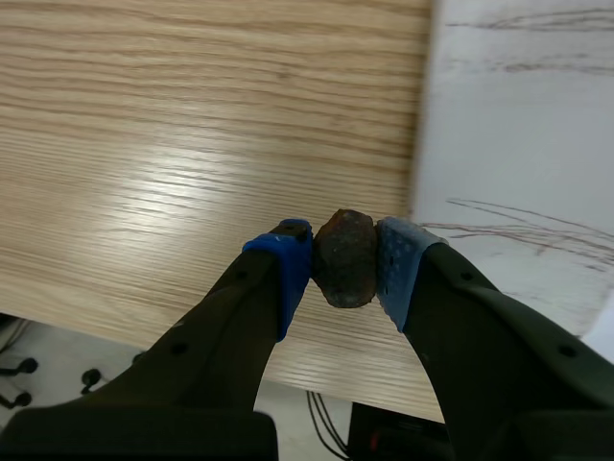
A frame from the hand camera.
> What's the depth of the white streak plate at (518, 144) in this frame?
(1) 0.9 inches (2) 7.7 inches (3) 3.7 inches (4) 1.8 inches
(3) 3.7 inches
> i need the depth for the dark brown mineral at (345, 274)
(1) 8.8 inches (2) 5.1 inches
(2) 5.1 inches
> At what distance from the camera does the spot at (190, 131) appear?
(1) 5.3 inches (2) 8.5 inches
(1) 5.3 inches
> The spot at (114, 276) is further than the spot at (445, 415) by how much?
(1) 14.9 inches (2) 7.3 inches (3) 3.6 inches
(3) 3.6 inches
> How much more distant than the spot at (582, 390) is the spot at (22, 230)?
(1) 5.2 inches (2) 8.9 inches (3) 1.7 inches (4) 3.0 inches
(1) 5.2 inches
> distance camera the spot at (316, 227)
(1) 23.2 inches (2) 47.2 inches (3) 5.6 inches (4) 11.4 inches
(3) 5.6 inches
